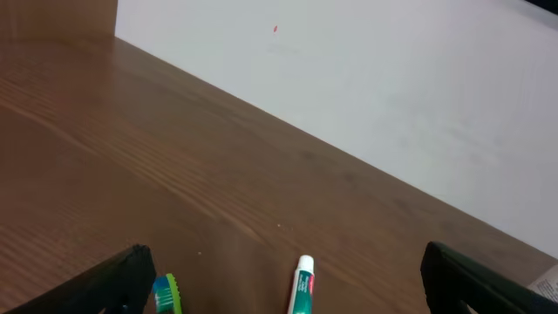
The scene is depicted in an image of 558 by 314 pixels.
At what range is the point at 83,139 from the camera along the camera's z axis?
1.144 ft

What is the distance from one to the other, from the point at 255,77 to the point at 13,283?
50.5cm

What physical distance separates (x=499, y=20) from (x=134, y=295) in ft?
2.021

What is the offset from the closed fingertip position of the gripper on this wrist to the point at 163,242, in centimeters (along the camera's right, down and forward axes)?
(-11.5, 4.9, 18.3)

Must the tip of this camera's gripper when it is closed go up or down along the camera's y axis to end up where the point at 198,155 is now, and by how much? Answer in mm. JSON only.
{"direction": "up", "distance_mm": 37}

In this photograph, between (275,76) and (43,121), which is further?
(275,76)

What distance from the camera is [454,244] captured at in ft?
1.608

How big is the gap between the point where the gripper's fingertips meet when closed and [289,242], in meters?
0.257

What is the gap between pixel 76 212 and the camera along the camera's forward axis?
0.878 ft

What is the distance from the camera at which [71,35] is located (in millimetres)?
560

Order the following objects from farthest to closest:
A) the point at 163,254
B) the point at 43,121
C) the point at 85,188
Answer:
the point at 43,121, the point at 85,188, the point at 163,254

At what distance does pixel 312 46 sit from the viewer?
0.555 meters

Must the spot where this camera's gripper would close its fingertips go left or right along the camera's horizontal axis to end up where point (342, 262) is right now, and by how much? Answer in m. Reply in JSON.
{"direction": "right", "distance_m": 0.077}

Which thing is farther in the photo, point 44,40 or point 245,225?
point 44,40

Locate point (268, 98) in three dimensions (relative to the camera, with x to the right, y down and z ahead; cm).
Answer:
(-2.9, -12.9, 62.4)

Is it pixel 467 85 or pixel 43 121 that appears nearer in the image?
pixel 43 121

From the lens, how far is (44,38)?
1.697ft

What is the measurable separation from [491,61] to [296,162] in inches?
15.06

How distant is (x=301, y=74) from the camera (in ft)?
1.915

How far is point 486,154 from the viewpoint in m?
0.555

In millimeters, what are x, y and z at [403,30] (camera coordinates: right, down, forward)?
(219, -228, 504)

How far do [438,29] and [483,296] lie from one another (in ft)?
1.786

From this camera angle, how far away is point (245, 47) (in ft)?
1.936

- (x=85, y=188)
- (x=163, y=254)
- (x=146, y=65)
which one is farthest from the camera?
(x=146, y=65)

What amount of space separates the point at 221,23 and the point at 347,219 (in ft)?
1.507

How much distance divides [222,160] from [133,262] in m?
0.345

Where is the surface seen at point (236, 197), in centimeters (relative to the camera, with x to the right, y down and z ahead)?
(-5.8, 5.2, 37.2)
